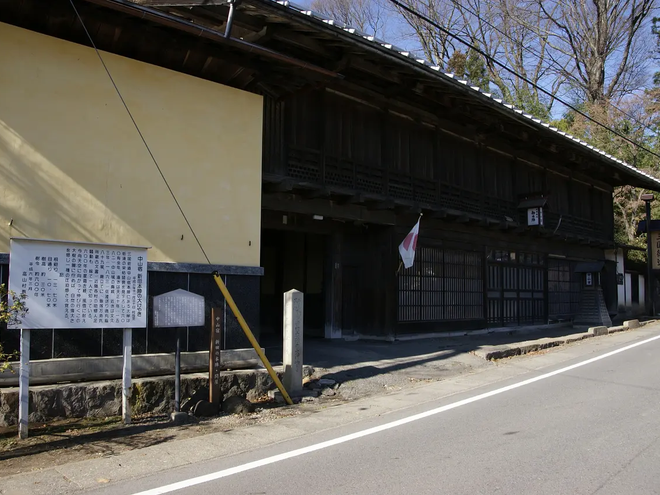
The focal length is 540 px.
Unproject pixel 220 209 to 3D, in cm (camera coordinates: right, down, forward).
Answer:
(-183, -64, 896)

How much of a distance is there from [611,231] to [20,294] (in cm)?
2502

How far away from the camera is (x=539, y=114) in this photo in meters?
31.0

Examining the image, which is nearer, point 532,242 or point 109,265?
point 109,265

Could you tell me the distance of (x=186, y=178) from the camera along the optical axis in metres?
8.59

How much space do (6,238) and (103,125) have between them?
2094mm

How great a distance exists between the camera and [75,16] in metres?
7.23

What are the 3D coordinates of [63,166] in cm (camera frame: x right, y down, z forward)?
(-372, -114, 740)

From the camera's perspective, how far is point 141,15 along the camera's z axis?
23.6 feet

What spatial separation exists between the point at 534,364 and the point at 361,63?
736cm

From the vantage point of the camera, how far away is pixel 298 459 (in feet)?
17.8

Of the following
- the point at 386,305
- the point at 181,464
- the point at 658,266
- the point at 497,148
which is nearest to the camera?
the point at 181,464

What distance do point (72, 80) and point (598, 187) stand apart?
22.6 meters

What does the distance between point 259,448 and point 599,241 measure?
839 inches

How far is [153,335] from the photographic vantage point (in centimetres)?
810

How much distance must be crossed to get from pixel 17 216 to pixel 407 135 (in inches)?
389

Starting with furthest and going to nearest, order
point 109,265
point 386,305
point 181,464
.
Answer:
1. point 386,305
2. point 109,265
3. point 181,464

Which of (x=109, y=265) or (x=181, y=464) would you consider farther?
(x=109, y=265)

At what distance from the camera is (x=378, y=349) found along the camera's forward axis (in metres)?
12.6

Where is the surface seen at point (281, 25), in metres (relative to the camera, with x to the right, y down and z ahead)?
(-0.82, -3.75, 9.04)

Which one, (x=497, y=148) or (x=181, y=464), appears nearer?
(x=181, y=464)

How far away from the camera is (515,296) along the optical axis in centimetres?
1853

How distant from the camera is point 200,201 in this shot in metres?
8.73
